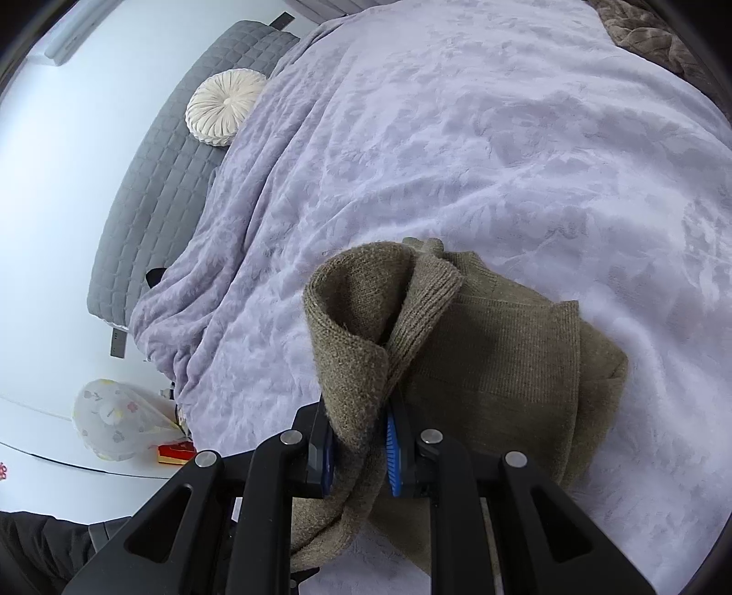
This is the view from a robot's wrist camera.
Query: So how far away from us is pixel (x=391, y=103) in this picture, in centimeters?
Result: Pixel (x=391, y=103) sits about 39.1 centimeters away.
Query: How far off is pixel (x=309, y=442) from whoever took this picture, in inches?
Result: Pixel (x=309, y=442) sits about 3.2 inches away.
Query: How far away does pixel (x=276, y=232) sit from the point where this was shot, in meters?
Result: I'd say 0.532 meters.
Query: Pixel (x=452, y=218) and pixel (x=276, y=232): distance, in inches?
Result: My estimate is 15.3 inches.
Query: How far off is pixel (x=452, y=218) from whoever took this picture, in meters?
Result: I'd say 0.246 meters.
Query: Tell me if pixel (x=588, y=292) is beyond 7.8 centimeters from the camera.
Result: yes
